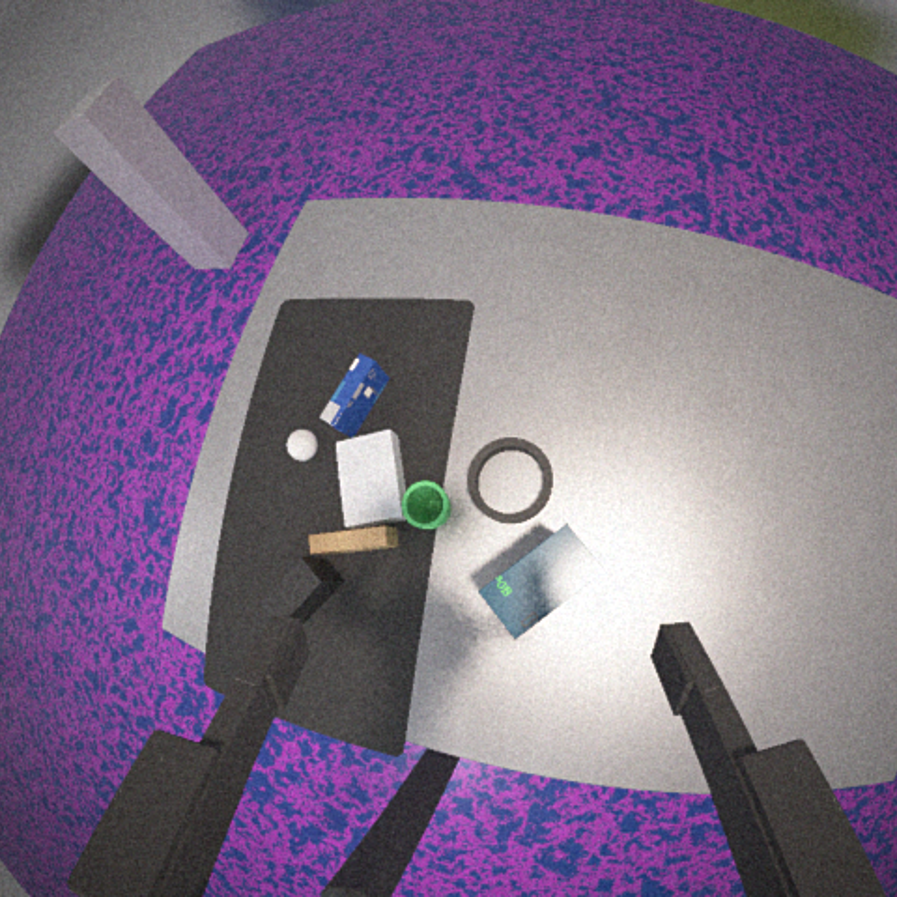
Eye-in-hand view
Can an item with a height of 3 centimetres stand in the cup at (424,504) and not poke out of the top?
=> Yes.
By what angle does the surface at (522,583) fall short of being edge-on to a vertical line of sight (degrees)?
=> Roughly 90 deg.
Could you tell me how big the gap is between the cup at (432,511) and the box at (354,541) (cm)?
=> Roughly 3 centimetres.
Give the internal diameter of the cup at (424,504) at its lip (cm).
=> Roughly 4 centimetres.
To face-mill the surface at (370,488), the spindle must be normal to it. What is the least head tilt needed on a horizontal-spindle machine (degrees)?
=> Roughly 90 deg.
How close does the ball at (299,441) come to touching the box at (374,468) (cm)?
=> Roughly 3 centimetres.
